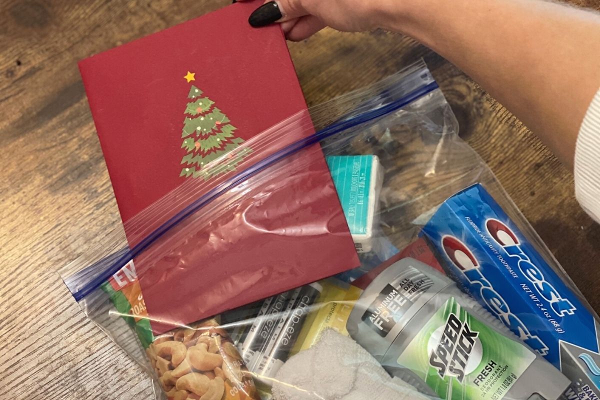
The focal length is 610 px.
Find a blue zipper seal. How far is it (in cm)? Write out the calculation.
Location: (245, 177)
Endpoints: (74, 294), (434, 81)
Size in the image = sqrt((434 - 74)**2 + (294 - 81)**2) = 418 px
Real size ~ 26.2 cm
Distance from the camera = focal length * real size / size in the image = 610 * 26.2 / 418 = 38.2 cm
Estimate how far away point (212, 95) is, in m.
0.39
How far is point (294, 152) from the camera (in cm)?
38.6
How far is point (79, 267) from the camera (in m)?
0.38
